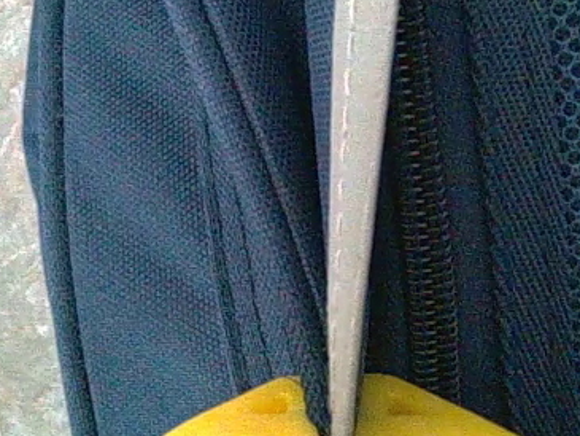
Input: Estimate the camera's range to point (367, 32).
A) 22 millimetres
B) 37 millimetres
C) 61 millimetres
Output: C
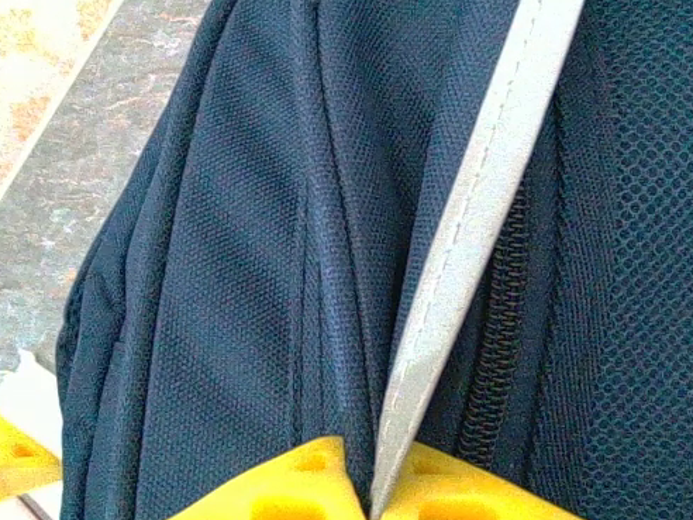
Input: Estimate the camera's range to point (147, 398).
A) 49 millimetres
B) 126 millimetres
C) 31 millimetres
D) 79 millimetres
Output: B
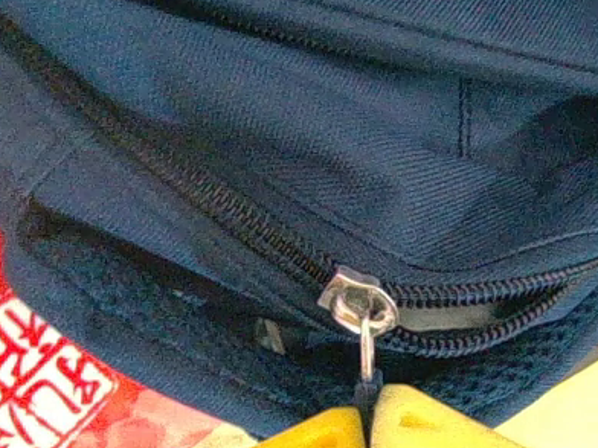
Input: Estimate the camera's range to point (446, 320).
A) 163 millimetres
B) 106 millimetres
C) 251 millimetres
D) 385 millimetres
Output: B
